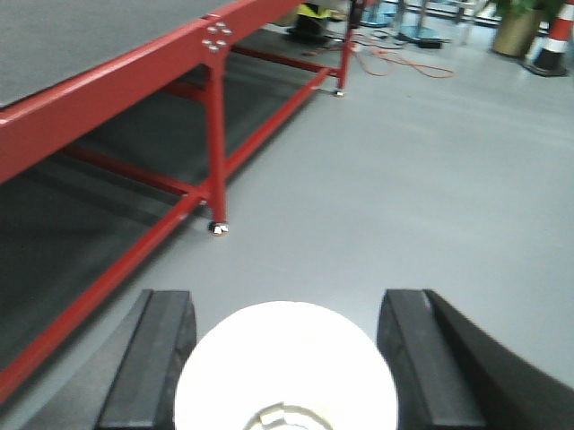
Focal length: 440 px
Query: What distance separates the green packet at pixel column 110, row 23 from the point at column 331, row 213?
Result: green packet not visible
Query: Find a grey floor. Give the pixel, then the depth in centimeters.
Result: column 430, row 179, 202 centimetres
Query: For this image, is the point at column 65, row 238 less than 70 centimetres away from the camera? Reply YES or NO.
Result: NO
